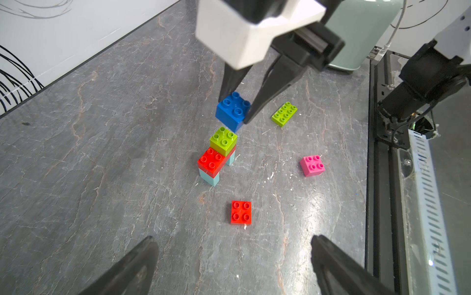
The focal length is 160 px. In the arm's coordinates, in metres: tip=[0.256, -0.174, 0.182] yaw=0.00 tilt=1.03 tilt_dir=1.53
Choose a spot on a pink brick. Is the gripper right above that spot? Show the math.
Pink brick: at (311, 163)
Where the gripper would land: (225, 252)
Offset right in the picture ≈ 0.158 m
Offset up in the picture ≈ 0.134 m
Picture right, in the arm's axes = (cos(yaw), sin(yaw)) = (cos(0.00), sin(0.00)) = (1.000, 0.000)
Picture up, in the arm's axes = (-sin(yaw), cos(yaw)) = (0.000, 1.000)
Move = offset right × picture right + offset up × picture up = 0.158 × (1.000, 0.000) + 0.134 × (0.000, 1.000) = (0.158, 0.134) m
Target = tip + move = (0.256, -0.174) + (0.158, 0.134) = (0.414, -0.040) m
Distance to move = √(0.158² + 0.134²) = 0.207 m
Lined up (within 0.02 m)? 0.207 ≥ 0.02, so no
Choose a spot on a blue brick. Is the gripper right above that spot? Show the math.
Blue brick: at (233, 108)
Where the gripper would land: (225, 252)
Offset right in the picture ≈ 0.001 m
Offset up in the picture ≈ 0.126 m
Picture right, in the arm's axes = (cos(yaw), sin(yaw)) = (cos(0.00), sin(0.00)) = (1.000, 0.000)
Picture up, in the arm's axes = (-sin(yaw), cos(yaw)) = (0.000, 1.000)
Move = offset right × picture right + offset up × picture up = 0.001 × (1.000, 0.000) + 0.126 × (0.000, 1.000) = (0.001, 0.126) m
Target = tip + move = (0.256, -0.174) + (0.001, 0.126) = (0.257, -0.048) m
Distance to move = √(0.001² + 0.126²) = 0.126 m
Lined up (within 0.02 m)? 0.126 ≥ 0.02, so no
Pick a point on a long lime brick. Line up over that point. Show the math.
Long lime brick: at (288, 110)
Where the gripper would land: (225, 252)
Offset right in the picture ≈ 0.141 m
Offset up in the picture ≈ 0.269 m
Picture right, in the arm's axes = (cos(yaw), sin(yaw)) = (cos(0.00), sin(0.00)) = (1.000, 0.000)
Picture up, in the arm's axes = (-sin(yaw), cos(yaw)) = (0.000, 1.000)
Move = offset right × picture right + offset up × picture up = 0.141 × (1.000, 0.000) + 0.269 × (0.000, 1.000) = (0.141, 0.269) m
Target = tip + move = (0.256, -0.174) + (0.141, 0.269) = (0.397, 0.095) m
Distance to move = √(0.141² + 0.269²) = 0.304 m
Lined up before moving (within 0.02 m)? 0.304 ≥ 0.02, so no
